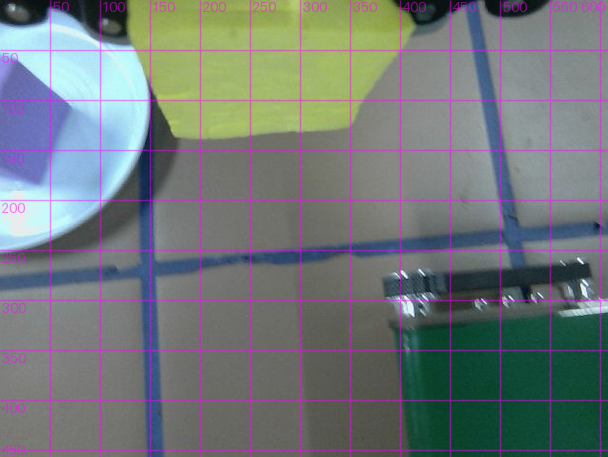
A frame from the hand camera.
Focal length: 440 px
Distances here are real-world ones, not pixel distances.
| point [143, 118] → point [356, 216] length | 0.165m |
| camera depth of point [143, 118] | 0.304m |
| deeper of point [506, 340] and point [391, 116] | point [391, 116] |
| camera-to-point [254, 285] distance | 0.308m |
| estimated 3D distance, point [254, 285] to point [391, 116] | 0.165m |
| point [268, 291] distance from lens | 0.307m |
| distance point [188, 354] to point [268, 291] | 0.068m |
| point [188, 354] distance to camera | 0.299m |
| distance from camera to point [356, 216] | 0.322m |
